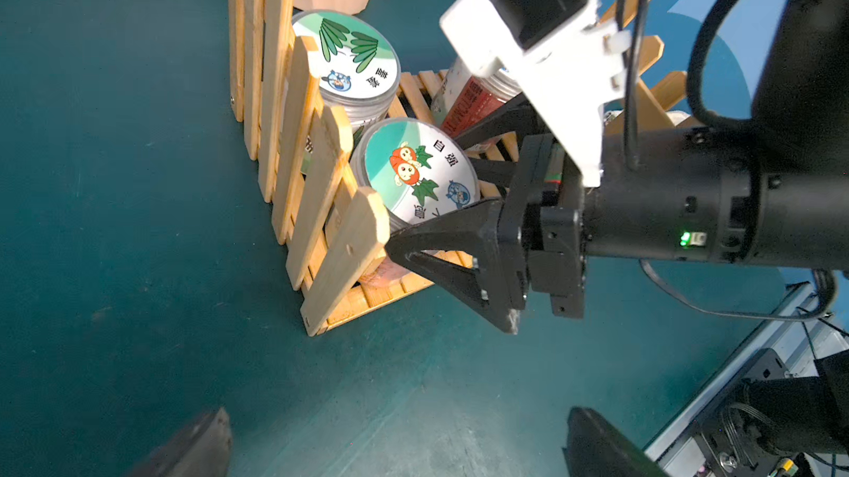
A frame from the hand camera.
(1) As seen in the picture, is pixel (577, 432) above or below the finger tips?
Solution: below
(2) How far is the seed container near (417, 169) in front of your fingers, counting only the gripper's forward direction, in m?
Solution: approximately 0.138 metres
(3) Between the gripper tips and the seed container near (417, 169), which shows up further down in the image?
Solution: the gripper tips
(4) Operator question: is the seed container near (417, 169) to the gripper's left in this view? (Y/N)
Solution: N
